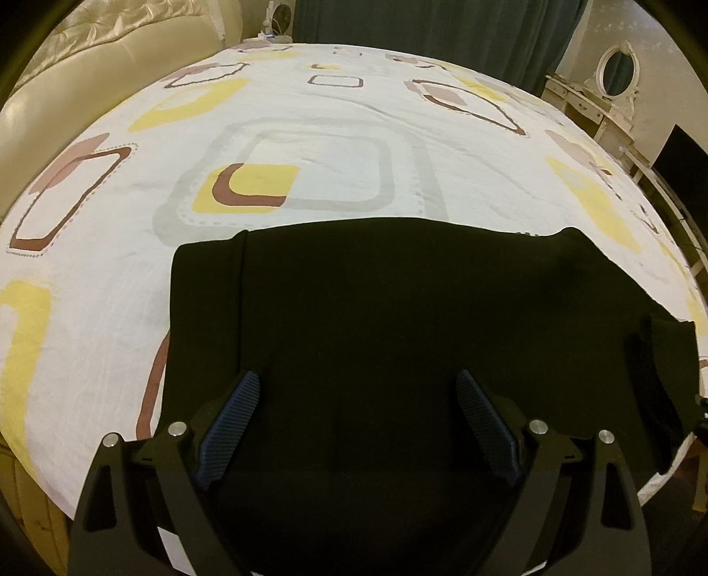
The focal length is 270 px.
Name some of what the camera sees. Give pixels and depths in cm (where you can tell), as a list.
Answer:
- patterned bedsheet (309, 132): 26.0 cm
- pants (398, 319): 11.7 cm
- cream tufted headboard (89, 79)

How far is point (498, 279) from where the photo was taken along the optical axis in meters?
0.13

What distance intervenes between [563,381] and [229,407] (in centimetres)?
15.7

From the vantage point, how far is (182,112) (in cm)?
30.5

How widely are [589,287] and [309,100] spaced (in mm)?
417

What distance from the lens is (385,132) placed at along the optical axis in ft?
0.91

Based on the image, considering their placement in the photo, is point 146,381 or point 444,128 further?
point 444,128

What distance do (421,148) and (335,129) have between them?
0.331 ft

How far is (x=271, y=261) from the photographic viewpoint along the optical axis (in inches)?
4.81

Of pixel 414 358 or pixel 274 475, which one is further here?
pixel 414 358

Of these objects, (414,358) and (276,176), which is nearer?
(414,358)

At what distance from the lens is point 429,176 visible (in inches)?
9.12

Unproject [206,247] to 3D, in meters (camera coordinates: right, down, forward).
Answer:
(-0.079, -0.026, 0.124)

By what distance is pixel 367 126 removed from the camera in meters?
0.28

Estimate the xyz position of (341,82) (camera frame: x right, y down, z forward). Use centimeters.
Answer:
(-3.2, -41.1, 40.2)

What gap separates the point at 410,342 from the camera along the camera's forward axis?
114 mm

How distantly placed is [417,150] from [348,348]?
243 mm

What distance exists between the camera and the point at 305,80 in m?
0.40
